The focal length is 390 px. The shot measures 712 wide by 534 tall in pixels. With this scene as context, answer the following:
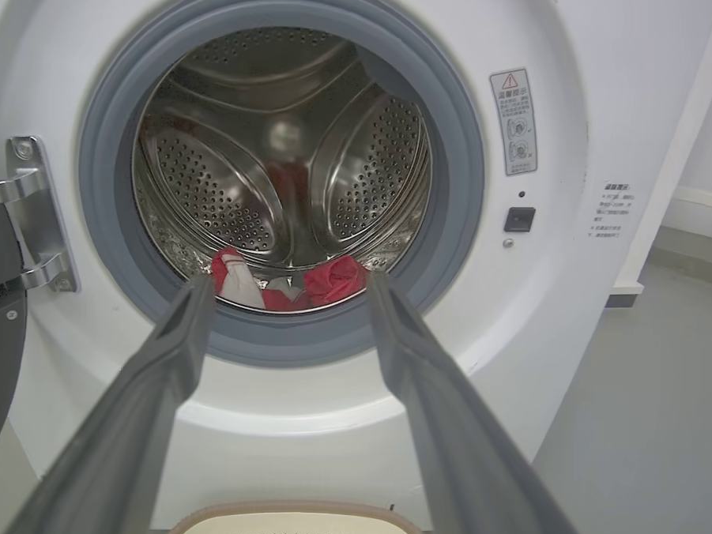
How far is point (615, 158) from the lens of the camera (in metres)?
0.32

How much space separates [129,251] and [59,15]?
0.19 meters

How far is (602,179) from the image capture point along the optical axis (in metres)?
0.33

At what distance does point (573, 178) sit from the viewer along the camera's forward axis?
1.101 ft

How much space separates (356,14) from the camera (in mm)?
266

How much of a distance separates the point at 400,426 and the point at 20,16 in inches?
19.36

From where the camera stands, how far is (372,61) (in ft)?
1.05

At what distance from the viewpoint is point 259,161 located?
0.73 metres

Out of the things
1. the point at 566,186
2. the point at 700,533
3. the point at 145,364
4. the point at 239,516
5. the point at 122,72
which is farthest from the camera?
the point at 700,533

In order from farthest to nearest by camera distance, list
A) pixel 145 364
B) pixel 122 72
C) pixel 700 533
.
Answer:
pixel 700 533 → pixel 122 72 → pixel 145 364

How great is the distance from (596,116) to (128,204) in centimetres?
39.2

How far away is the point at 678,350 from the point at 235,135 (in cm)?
114.1

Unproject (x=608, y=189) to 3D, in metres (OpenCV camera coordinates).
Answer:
(0.199, -0.062, 0.334)

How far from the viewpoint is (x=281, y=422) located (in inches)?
17.04

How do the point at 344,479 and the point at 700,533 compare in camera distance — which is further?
the point at 700,533

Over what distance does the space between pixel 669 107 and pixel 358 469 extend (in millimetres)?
454

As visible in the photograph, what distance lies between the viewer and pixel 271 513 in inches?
17.28

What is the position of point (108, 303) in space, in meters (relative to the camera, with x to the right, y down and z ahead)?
(-0.237, 0.036, 0.345)

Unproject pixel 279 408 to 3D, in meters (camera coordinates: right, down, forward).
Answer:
(-0.086, 0.160, 0.432)

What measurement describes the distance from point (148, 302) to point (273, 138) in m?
0.46

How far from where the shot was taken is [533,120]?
319 millimetres

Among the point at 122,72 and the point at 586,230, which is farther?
the point at 586,230

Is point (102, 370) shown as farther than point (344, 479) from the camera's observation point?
No
